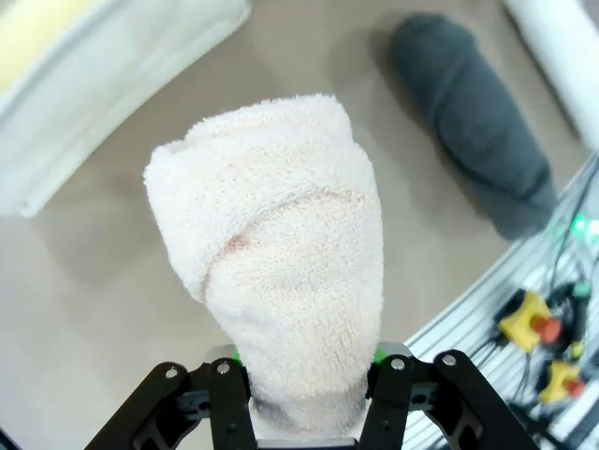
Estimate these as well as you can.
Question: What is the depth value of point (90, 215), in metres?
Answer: Depth: 0.263 m.

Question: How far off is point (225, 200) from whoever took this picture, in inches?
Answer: It's about 3.6 in away.

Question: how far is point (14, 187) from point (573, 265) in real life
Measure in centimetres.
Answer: Somewhere around 80.3 cm.

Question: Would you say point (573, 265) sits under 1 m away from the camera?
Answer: Yes

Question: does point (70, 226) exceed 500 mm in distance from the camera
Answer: No

